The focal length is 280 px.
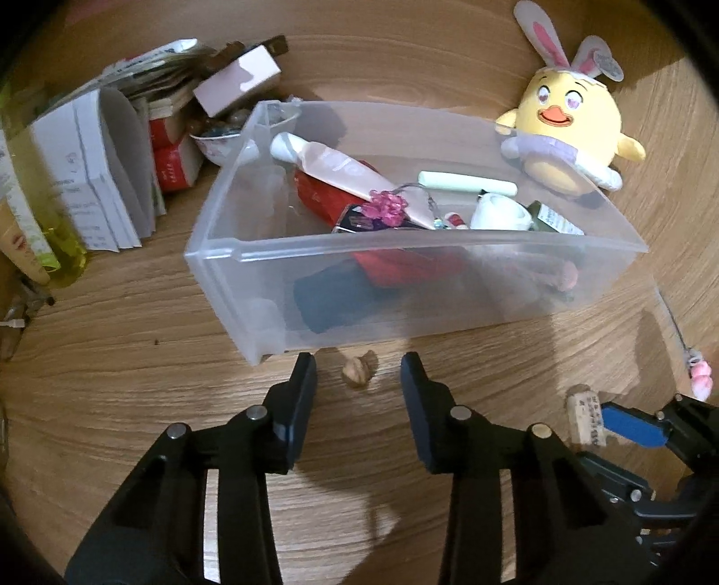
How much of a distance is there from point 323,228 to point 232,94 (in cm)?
14.7

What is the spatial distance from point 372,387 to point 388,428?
21 millimetres

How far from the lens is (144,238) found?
0.575 feet

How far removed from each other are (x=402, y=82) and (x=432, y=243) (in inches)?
11.73

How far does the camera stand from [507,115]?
0.974ft

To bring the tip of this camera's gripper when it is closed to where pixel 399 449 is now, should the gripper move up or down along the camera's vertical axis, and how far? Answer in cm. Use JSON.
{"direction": "down", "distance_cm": 3.6}

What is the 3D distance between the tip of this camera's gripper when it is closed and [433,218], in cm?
9.0

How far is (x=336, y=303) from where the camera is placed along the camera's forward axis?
10.0cm

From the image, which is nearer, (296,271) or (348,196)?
(296,271)

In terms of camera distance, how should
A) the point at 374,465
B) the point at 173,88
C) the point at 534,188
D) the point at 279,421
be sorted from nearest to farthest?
1. the point at 279,421
2. the point at 374,465
3. the point at 173,88
4. the point at 534,188

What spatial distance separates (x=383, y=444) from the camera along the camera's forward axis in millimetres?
110

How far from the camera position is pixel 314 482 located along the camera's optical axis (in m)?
0.10

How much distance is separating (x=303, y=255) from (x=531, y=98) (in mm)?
374

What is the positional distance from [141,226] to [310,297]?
0.589 ft

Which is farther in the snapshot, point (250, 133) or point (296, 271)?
point (250, 133)

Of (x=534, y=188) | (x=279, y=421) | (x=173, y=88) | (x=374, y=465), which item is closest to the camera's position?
(x=279, y=421)

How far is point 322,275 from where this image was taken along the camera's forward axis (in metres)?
0.08

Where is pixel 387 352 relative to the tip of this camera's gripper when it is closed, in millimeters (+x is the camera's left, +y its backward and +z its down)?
(-15, -8, -3)

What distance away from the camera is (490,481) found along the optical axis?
0.161ft

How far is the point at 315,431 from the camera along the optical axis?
0.11 meters

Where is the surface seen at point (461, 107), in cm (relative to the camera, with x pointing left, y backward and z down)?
(-13.9, -29.6, -24.8)

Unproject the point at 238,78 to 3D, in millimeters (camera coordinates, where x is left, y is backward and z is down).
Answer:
(101, -163, -177)

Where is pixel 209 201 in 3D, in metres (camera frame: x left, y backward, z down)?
(0.049, -0.078, -0.029)

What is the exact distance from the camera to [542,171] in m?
0.22

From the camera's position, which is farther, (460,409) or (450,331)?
(450,331)

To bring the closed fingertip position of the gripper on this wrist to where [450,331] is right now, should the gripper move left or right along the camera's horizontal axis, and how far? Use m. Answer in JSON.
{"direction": "right", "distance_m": 0.051}

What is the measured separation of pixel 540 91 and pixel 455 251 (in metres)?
0.34
